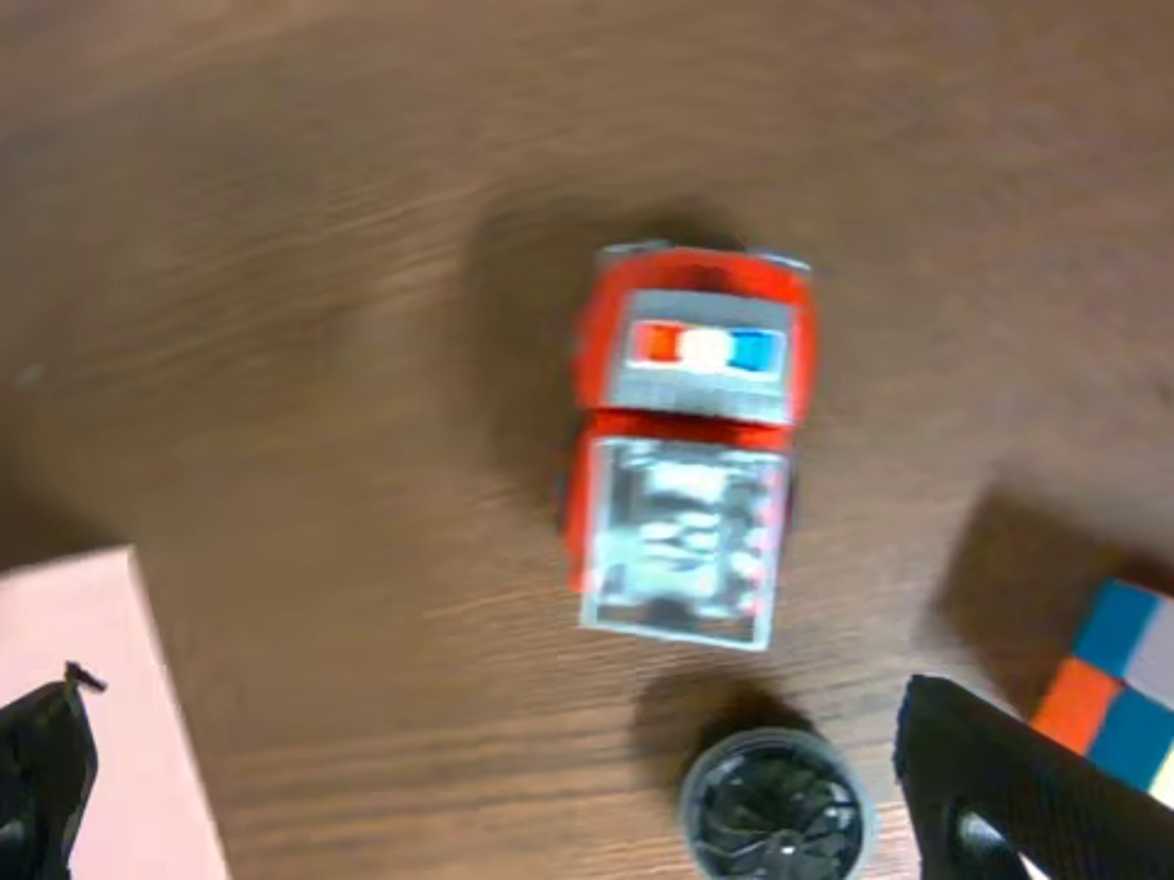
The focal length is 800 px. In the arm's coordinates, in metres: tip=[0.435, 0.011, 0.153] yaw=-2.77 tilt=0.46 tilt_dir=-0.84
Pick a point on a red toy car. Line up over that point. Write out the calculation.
Red toy car: at (688, 453)
Going straight down, the gripper lands at: (562, 548)
Error right in the image ≈ 0.033 m
Error up in the image ≈ 0.031 m
Image right, in the arm's axes = (cos(yaw), sin(yaw)) = (cos(-2.77), sin(-2.77)) = (-0.932, -0.363)
Image up, in the arm's axes = (-sin(yaw), cos(yaw)) = (0.363, -0.932)
Move = error right * image right + error up * image up = 0.033 * (-0.932, -0.363) + 0.031 * (0.363, -0.932) = (-0.020, -0.041) m
New position = tip + move = (0.435, 0.011) + (-0.020, -0.041) = (0.415, -0.030) m
Length of the move = sqrt((-0.020)^2 + (-0.041)^2) = 0.046 m
Lined up already (within 0.02 m)? 0.046 >= 0.02, so no
